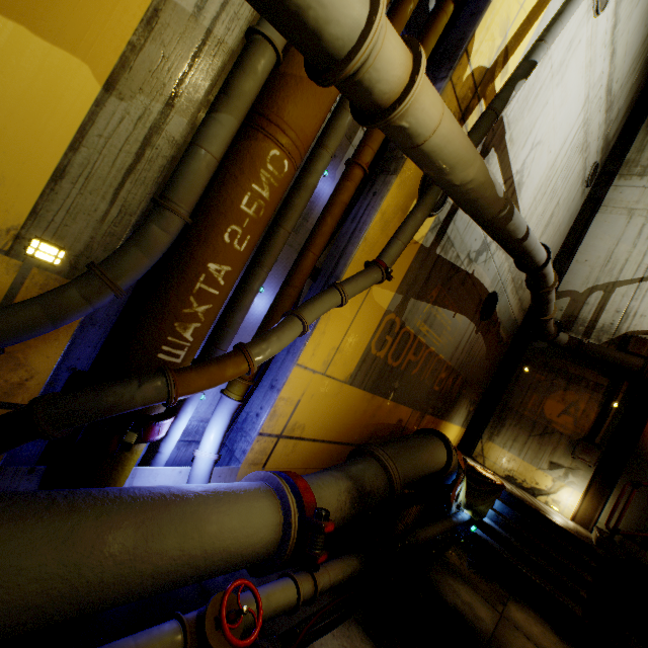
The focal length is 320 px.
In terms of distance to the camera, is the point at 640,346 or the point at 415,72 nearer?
the point at 415,72

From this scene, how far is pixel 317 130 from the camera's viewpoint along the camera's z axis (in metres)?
3.18

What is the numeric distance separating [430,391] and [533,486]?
5447mm

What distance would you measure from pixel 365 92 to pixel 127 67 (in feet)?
5.41

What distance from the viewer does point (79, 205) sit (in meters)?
2.30

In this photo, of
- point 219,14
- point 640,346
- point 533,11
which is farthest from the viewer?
point 640,346

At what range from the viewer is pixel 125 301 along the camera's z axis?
3.12 m

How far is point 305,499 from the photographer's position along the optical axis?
350cm

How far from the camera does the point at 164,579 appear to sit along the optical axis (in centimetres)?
231

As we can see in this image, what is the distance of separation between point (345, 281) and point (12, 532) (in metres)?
3.42

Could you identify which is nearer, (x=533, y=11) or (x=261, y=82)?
(x=261, y=82)

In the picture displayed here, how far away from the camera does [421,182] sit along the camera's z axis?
4832 mm

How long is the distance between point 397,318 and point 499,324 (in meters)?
5.81

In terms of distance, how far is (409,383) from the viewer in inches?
275

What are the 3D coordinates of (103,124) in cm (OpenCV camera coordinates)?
(-152, -138, 224)

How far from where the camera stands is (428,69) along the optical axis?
4.79 m

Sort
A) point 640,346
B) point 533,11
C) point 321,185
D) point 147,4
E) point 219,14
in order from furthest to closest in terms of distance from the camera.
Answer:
point 640,346 > point 533,11 > point 321,185 > point 219,14 > point 147,4

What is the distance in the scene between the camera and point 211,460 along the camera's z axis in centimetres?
378

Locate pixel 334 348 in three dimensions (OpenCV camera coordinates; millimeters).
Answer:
(158, 369, 4824)

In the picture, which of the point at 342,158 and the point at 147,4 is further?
the point at 342,158

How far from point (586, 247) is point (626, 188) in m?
2.40

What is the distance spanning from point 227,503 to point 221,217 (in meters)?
2.52

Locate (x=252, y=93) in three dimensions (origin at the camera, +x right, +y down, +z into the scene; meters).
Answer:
(-0.57, -1.84, 2.58)
